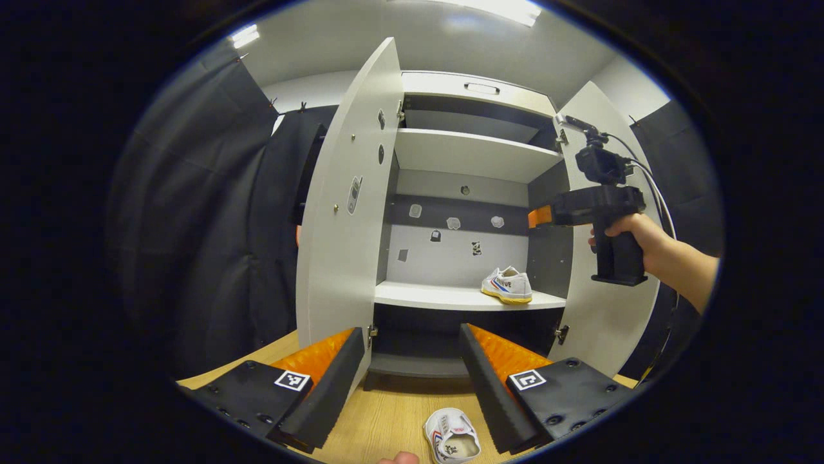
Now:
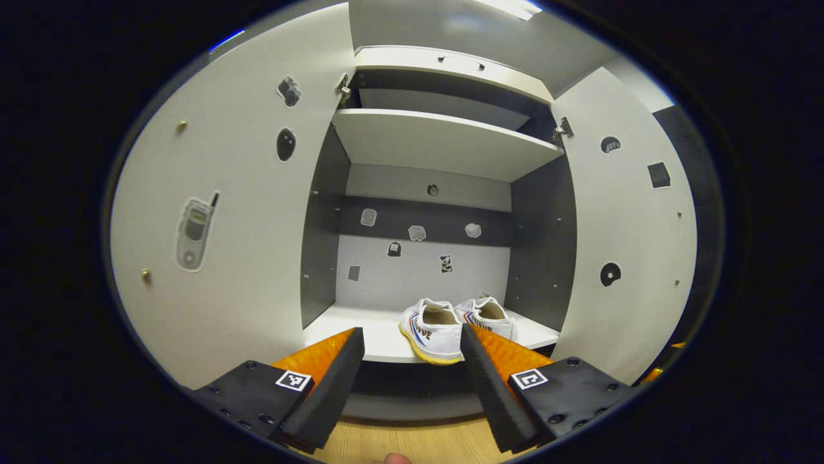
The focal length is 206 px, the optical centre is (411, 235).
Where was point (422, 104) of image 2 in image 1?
[454, 122]
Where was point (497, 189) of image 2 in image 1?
[516, 189]
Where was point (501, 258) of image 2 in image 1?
[521, 244]
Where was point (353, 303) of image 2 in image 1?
[401, 278]
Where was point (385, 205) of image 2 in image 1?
[428, 202]
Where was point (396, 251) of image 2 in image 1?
[437, 238]
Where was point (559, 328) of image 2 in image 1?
[565, 296]
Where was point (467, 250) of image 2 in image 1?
[493, 237]
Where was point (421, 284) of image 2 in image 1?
[456, 264]
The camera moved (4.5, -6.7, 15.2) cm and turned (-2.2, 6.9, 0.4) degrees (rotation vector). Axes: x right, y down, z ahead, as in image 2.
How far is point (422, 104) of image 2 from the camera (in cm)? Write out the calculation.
Same point in image 1: (454, 122)
Lens distortion: too large to triangulate
Depth ≈ 46.7 cm
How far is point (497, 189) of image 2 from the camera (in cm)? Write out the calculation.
Same point in image 1: (516, 189)
Lens distortion: too large to triangulate
Depth ≈ 58.6 cm
